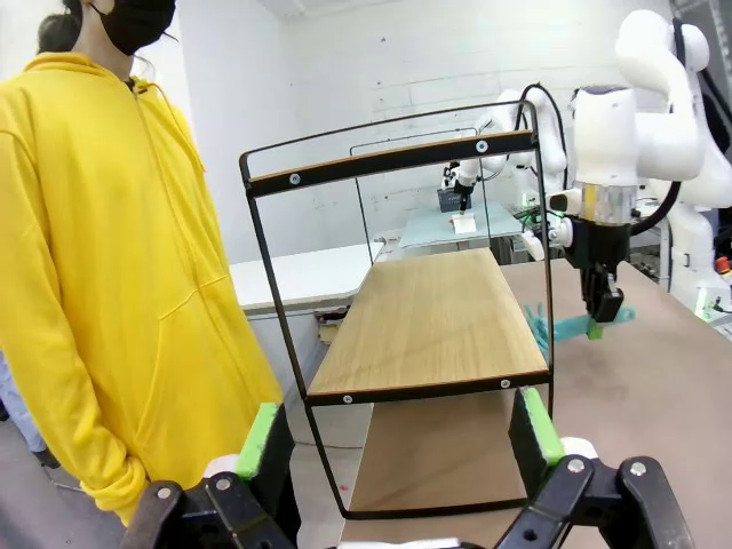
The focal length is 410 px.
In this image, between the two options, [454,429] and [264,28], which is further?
[264,28]

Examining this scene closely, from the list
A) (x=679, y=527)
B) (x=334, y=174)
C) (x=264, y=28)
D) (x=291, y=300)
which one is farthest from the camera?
(x=264, y=28)

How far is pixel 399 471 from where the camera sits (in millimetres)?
443

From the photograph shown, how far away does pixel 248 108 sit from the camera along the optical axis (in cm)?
229.7

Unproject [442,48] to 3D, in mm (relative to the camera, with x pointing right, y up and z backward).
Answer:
(556, 2033, -2952)

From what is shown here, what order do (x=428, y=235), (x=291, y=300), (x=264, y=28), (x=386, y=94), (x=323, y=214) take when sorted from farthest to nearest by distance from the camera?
(x=323, y=214), (x=386, y=94), (x=264, y=28), (x=428, y=235), (x=291, y=300)

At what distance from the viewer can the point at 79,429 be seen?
378 mm

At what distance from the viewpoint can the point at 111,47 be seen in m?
0.429

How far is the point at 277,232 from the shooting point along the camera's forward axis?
8.526 ft

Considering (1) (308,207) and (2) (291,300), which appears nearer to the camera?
(2) (291,300)

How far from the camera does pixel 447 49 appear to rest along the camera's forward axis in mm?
2949

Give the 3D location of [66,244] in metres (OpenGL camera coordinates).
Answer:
(-0.347, 0.058, -0.374)

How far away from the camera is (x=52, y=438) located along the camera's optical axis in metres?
0.360

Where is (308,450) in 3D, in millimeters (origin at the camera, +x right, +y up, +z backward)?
(-286, -666, -1687)

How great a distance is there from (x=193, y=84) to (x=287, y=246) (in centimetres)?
128.5

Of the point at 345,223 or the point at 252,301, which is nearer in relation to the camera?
the point at 252,301

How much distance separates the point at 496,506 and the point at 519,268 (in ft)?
2.481

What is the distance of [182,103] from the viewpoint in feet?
5.397

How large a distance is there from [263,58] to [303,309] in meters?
2.339

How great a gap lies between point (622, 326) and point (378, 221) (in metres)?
2.969

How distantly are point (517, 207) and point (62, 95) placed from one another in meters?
2.598

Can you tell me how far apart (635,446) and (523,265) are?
695mm

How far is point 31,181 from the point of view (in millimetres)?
324
